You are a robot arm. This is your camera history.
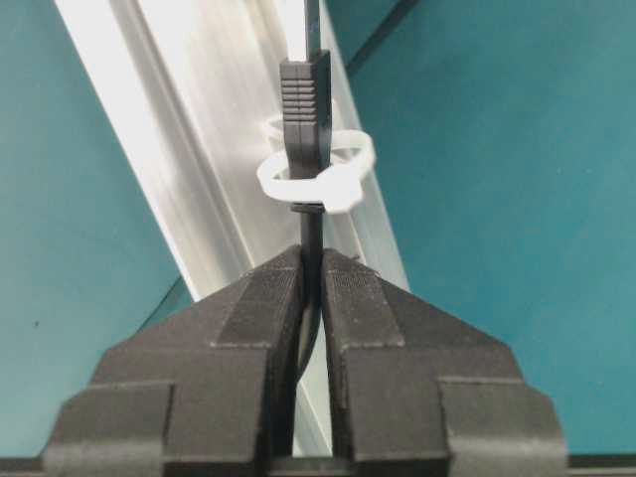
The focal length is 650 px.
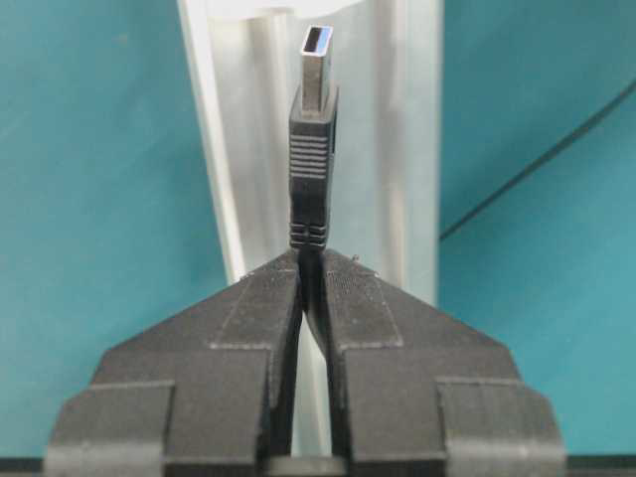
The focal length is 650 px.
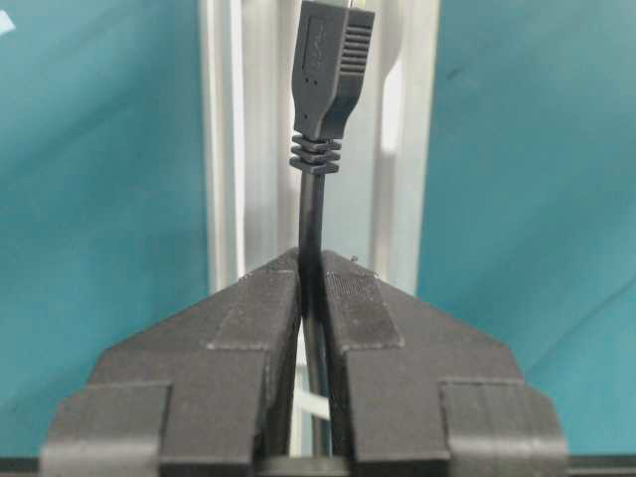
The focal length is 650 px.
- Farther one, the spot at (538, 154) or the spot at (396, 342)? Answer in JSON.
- {"answer": "spot at (538, 154)"}
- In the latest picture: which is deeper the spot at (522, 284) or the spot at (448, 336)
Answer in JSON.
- {"answer": "spot at (522, 284)"}
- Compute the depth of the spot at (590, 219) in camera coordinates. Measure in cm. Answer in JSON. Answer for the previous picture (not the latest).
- {"answer_cm": 24.5}
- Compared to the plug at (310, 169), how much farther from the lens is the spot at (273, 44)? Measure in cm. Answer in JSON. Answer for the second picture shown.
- {"answer_cm": 5.0}
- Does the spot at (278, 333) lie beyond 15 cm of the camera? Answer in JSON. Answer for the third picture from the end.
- {"answer": false}
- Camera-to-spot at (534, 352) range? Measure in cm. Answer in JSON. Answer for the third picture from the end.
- {"answer_cm": 25.0}
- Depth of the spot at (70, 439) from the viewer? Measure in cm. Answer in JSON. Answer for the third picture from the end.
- {"answer_cm": 7.8}
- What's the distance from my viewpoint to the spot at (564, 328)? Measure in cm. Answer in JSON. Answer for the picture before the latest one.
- {"answer_cm": 27.1}
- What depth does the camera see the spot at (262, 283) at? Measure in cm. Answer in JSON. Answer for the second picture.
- {"answer_cm": 12.6}
